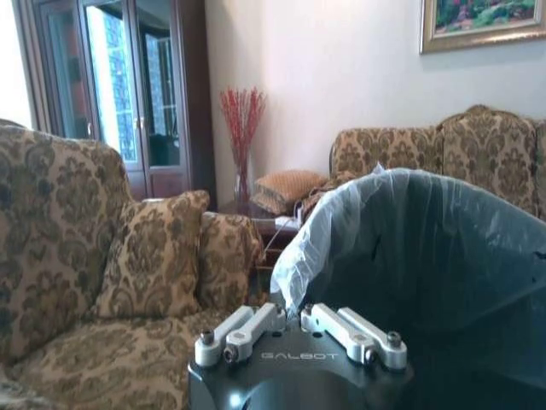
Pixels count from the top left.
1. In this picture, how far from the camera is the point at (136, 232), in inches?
44.4
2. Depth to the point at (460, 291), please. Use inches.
9.8
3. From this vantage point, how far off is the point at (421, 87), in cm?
214.3
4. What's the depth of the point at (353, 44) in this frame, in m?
2.238
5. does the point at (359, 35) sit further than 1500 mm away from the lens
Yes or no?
Yes
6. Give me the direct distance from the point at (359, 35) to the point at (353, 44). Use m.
0.067
